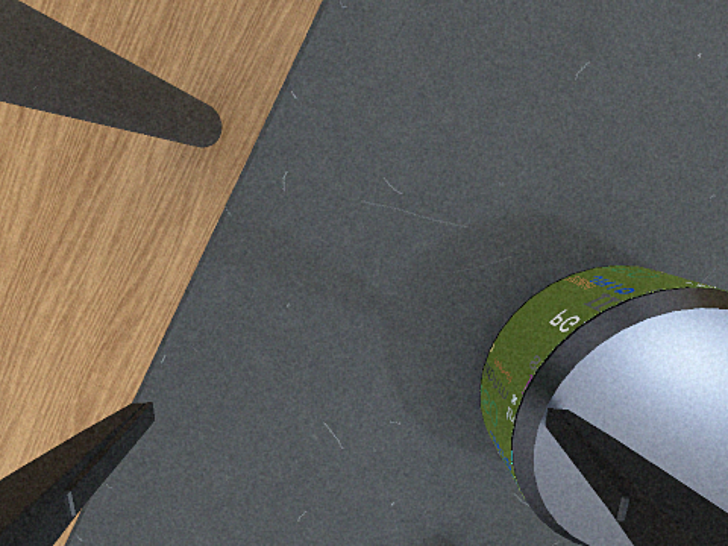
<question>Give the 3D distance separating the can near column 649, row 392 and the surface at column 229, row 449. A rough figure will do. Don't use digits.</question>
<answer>thirteen centimetres</answer>
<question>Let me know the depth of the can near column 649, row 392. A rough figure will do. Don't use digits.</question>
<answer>ten centimetres</answer>
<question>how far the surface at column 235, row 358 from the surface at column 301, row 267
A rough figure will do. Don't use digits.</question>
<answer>four centimetres</answer>
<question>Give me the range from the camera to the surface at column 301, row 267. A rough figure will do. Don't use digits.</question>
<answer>twelve centimetres</answer>
